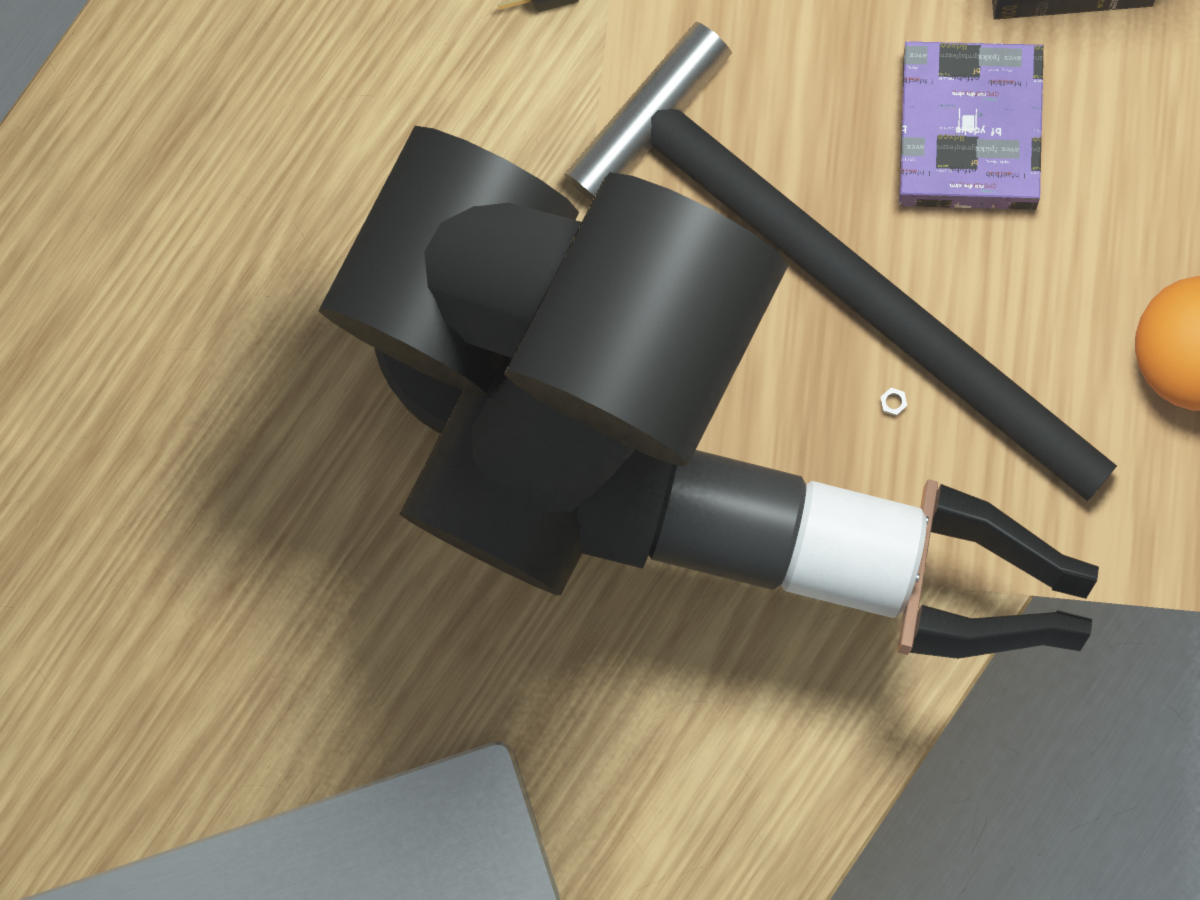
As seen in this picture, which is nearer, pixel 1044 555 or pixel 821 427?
pixel 1044 555

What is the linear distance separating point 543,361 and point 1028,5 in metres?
0.471

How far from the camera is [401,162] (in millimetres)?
1495

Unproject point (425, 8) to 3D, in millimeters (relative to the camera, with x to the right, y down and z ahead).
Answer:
(-97, -245, 1737)

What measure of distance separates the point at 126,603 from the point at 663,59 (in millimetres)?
415

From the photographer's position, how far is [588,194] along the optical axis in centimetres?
170.2

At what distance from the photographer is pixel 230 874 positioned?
65.44 inches

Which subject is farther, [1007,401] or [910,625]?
[1007,401]

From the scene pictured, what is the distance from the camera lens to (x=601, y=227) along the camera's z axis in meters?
1.363

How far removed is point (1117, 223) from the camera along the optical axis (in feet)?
5.559

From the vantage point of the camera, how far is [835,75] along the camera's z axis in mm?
1716

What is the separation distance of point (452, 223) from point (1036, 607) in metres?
1.095

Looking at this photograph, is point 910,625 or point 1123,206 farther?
point 1123,206

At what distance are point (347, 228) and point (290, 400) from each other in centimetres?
10.0

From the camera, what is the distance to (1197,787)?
2424 mm

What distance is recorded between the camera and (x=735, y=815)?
65.42 inches

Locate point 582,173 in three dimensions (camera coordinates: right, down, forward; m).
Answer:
(-0.009, -0.149, 1.690)
